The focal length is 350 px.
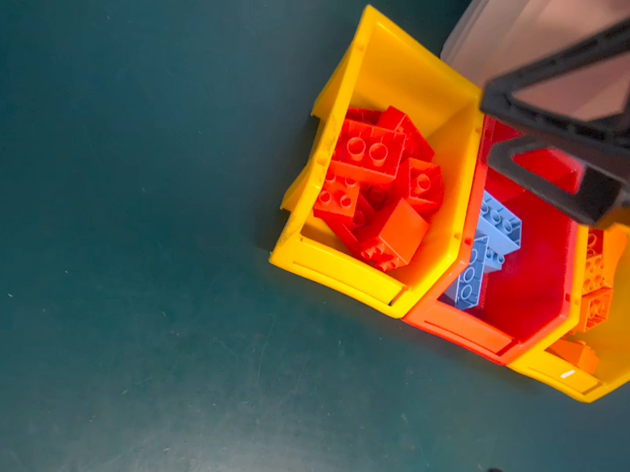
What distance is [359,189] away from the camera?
0.933 feet

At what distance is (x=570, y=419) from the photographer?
1.244ft

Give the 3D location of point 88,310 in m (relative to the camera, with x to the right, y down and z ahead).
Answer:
(-0.153, 0.047, 0.221)

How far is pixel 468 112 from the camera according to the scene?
0.976ft

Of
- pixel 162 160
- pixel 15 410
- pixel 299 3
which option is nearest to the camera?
pixel 15 410

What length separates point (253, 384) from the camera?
0.252 metres

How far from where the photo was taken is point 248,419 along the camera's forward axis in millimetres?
244

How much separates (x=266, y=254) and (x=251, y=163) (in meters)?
0.071

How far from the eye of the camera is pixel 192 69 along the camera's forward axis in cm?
29.1

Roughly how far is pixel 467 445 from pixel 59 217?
1.266ft

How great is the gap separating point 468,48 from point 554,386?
30.8 cm

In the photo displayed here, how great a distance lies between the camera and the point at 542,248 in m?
0.324

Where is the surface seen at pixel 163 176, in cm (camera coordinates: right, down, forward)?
(-11.4, -4.0, 26.2)

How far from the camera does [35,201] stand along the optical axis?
8.84 inches

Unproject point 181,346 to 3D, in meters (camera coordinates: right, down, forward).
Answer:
(-0.097, 0.076, 0.238)

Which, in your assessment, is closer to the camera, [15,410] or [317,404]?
[15,410]

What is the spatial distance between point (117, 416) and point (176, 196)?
150mm

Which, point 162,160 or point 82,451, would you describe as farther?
point 162,160

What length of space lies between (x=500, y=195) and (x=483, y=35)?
0.461 ft

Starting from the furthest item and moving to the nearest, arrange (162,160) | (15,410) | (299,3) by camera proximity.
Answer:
(299,3)
(162,160)
(15,410)

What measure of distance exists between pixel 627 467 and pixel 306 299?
44.9cm

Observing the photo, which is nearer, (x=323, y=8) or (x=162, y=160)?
(x=162, y=160)

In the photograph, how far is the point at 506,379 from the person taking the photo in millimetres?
353
